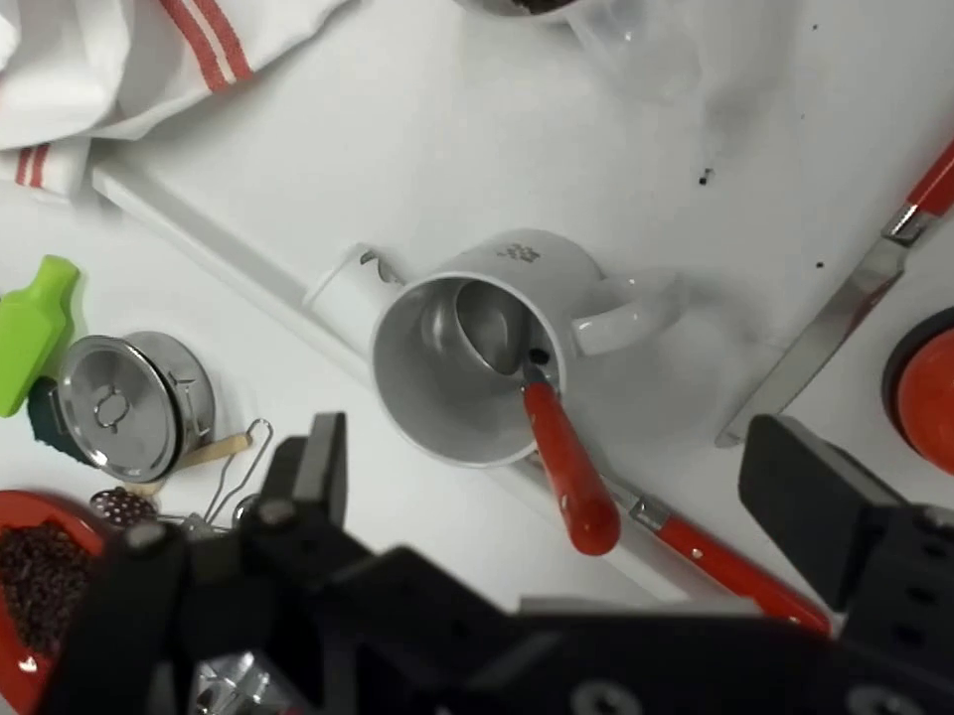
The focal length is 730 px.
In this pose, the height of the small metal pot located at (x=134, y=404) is 0.043 meters.
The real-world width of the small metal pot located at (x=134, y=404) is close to 0.101 meters.
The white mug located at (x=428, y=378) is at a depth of 0.344 meters.
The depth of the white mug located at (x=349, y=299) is 0.367 meters.
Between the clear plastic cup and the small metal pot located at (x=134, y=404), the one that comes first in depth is the clear plastic cup.
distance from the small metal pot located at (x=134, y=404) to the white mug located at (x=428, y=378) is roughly 0.210 meters
